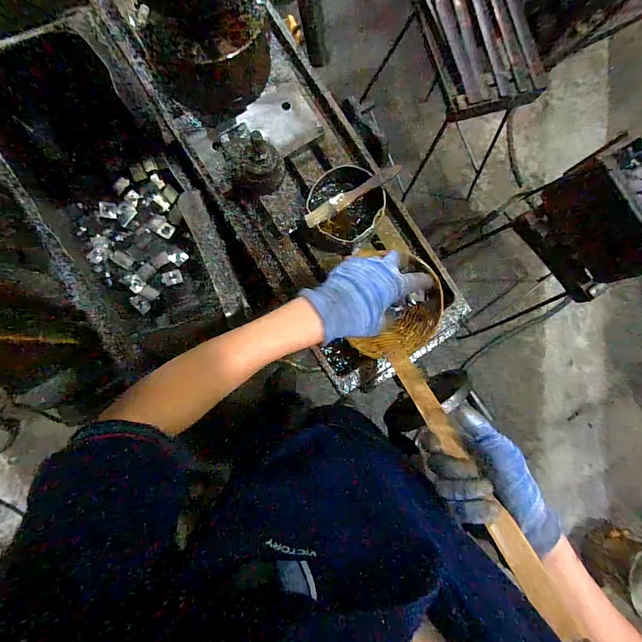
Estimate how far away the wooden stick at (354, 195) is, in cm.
46.8
